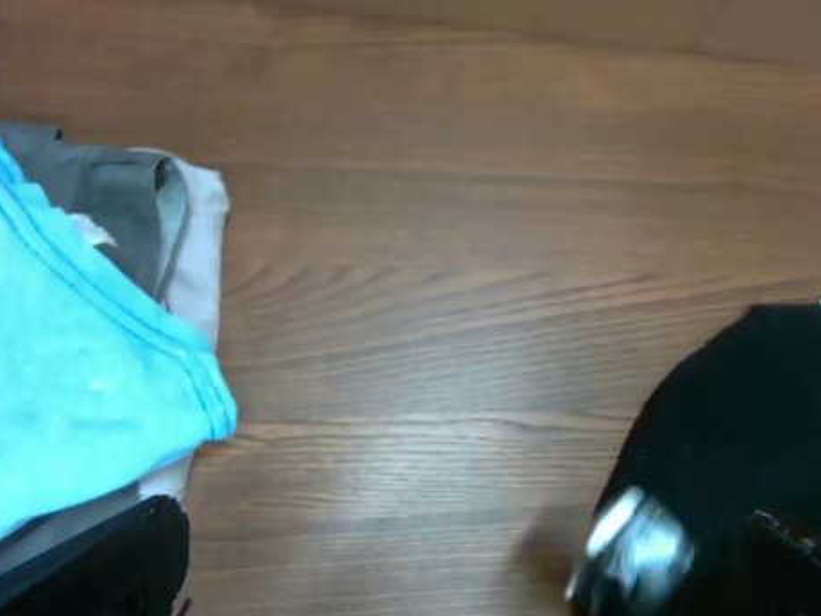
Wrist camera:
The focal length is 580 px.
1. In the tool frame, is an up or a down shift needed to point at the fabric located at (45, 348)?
down
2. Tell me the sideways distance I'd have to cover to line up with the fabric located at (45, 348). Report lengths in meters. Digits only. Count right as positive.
-0.198
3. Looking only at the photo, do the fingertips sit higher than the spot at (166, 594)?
yes
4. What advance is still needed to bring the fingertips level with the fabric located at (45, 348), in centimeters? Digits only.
16.7
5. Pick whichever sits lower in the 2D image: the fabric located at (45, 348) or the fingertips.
the fingertips
